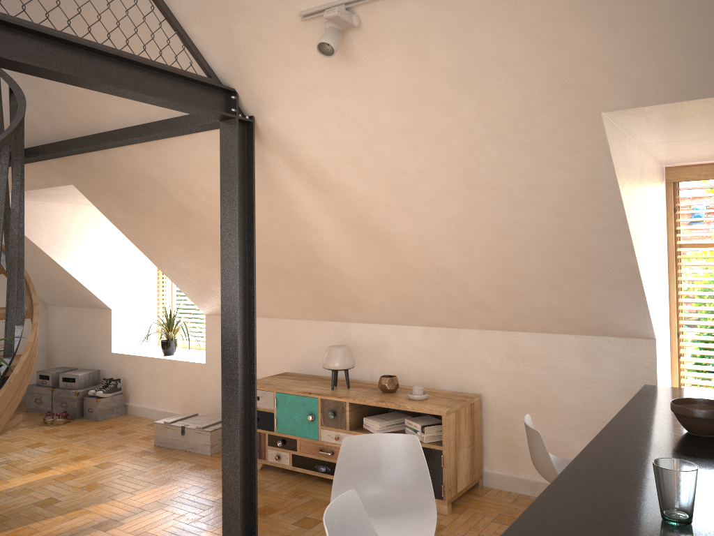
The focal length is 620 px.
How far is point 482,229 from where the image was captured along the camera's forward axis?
11.5 feet

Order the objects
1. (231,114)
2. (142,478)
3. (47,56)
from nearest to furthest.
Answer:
1. (47,56)
2. (231,114)
3. (142,478)

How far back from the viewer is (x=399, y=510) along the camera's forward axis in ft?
7.78

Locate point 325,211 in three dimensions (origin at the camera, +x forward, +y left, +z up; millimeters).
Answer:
(3891, 195, 188)

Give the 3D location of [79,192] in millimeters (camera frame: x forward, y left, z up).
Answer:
(5301, 2384, 424)

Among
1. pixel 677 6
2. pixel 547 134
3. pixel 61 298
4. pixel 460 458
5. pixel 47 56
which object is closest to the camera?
pixel 677 6

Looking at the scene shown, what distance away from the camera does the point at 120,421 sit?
6156 mm

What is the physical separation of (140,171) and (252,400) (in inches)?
73.8

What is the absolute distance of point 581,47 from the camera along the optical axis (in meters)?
2.43

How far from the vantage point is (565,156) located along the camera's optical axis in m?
2.88

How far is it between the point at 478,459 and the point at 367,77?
8.95ft

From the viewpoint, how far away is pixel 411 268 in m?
4.05

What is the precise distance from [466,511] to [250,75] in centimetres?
291

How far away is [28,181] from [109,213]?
732mm

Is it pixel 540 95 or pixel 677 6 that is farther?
pixel 540 95

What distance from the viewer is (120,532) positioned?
3.62 m

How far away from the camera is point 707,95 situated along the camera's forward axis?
2403 mm

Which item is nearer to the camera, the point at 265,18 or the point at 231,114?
the point at 265,18

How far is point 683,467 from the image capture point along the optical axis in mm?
1574

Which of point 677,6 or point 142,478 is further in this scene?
point 142,478

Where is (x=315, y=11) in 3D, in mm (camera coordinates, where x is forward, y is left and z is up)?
(2708, 182, 1008)

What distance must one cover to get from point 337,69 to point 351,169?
0.68m

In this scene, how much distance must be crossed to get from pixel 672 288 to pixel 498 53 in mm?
2514
